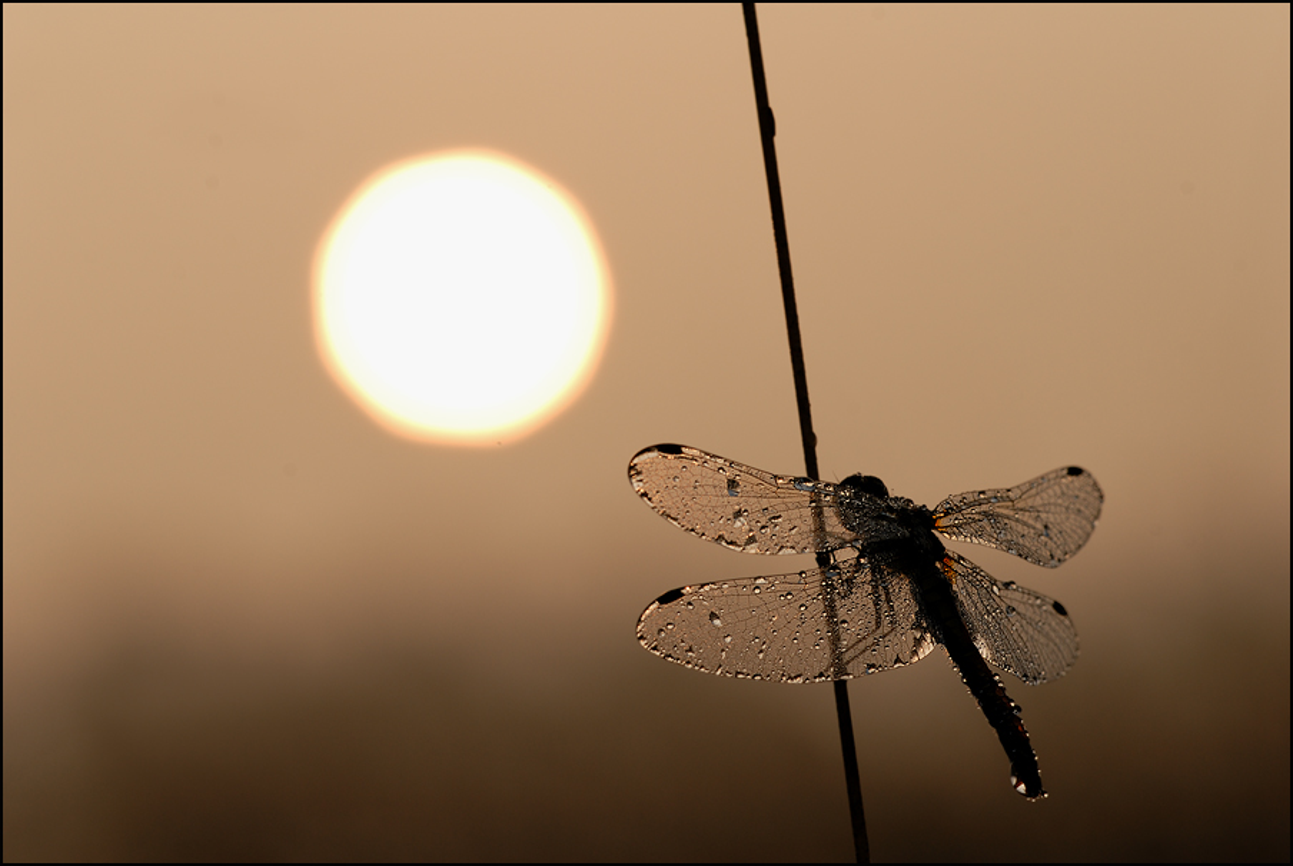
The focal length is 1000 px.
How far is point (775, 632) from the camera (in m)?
0.088
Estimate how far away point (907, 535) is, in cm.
9.0
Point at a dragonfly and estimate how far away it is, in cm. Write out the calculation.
Location: (868, 582)
Opposite edges: (637, 492), (1066, 612)
Span in the image = √((1066 − 637)² + (612 − 492)²) = 445 px
Actual span ≈ 4.0 cm
Depth = focal length × actual span ÷ span in the image = 1000 × 4.0 ÷ 445 = 9.0 cm
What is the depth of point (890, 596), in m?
0.091
